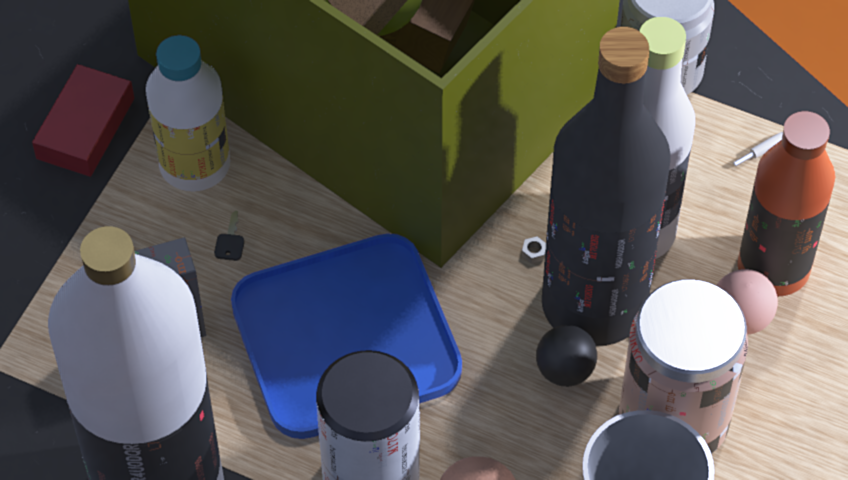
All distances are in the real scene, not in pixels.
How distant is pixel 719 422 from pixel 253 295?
34.7 cm

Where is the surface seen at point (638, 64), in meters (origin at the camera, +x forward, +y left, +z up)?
(1.408, -0.129, 0.106)

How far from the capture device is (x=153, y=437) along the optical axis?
4.702ft

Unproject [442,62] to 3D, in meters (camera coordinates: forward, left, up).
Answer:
(1.711, -0.014, 0.130)

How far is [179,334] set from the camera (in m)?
1.377

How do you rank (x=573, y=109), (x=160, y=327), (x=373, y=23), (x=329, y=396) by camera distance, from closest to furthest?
(x=160, y=327) → (x=329, y=396) → (x=373, y=23) → (x=573, y=109)

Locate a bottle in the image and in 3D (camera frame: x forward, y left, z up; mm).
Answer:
(606,199), at (1490, -116, 26)

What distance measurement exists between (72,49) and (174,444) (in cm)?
44.9

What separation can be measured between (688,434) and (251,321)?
33.1 cm

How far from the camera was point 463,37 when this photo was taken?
1.790 meters

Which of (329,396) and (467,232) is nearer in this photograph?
(329,396)

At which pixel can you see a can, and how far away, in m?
(368, 418), 1.481 m

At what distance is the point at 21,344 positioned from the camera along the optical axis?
165.1 centimetres

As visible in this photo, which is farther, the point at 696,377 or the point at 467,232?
the point at 467,232

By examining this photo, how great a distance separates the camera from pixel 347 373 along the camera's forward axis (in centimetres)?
149.9

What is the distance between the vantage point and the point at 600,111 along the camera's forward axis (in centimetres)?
145.4

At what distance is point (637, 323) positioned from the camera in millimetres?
1511

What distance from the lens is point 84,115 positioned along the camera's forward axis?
1729mm

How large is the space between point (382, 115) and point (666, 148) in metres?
0.201
